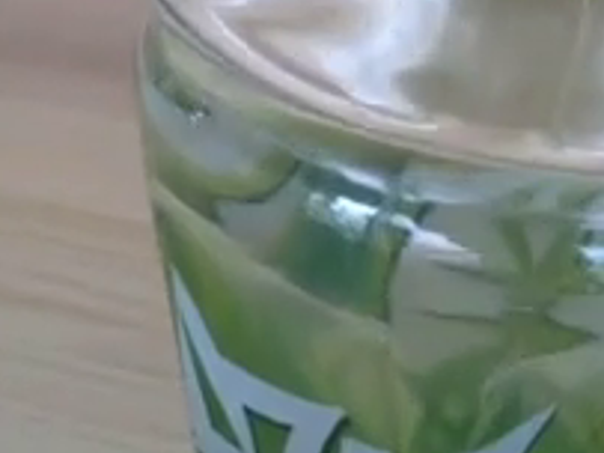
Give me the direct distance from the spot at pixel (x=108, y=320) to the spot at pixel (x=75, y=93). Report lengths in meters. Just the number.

0.137

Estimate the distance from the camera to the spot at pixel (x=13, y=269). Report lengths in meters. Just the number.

0.300

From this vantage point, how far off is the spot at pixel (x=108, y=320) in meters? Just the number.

0.282

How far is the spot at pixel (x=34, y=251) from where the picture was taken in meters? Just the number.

0.307

